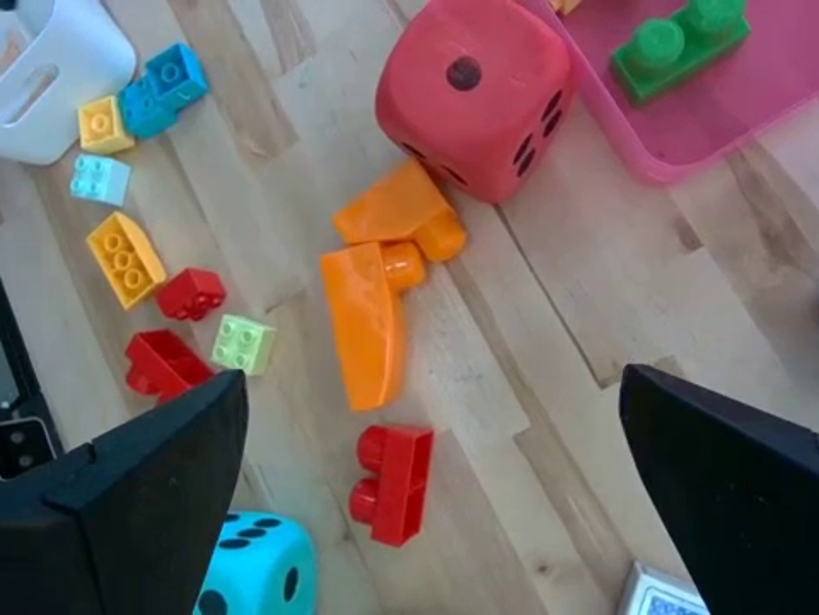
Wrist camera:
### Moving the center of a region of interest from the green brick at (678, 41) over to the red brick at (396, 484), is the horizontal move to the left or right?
left

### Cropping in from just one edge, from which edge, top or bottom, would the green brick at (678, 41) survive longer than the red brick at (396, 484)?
bottom

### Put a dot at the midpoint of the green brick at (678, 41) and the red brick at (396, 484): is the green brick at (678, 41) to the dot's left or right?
right

